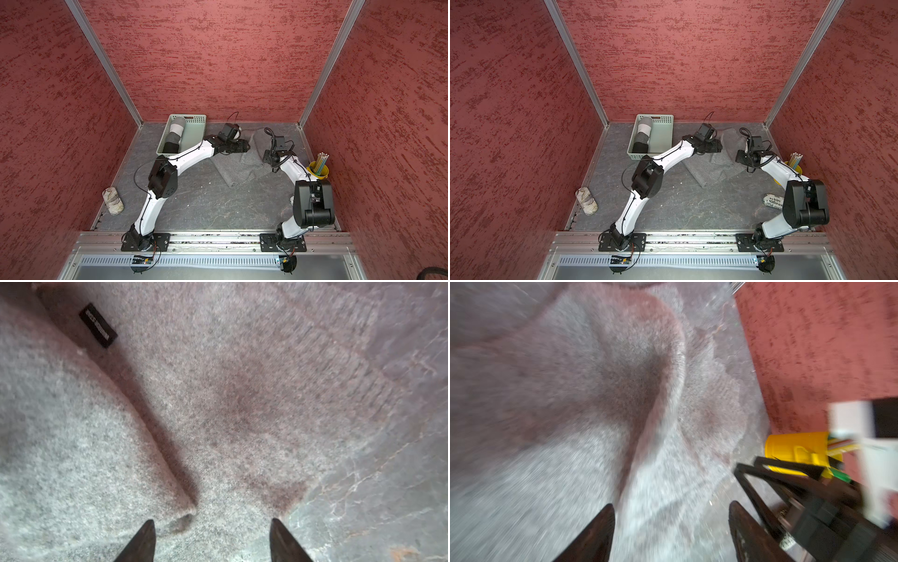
What's the distance to the small black label at (98, 326) from the camera position in inches? Leave out the unit.
Answer:
6.5
Tell me the distance from the camera to the surface at (273, 531). [inches] Leave out the unit.
Answer:
3.7
How much distance separates the camera from the surface at (336, 330) in inches? Leave out the unit.
Answer:
6.9
I want to know how far the surface at (154, 540) is from the camera. [inches] Leave out the unit.
Answer:
3.6
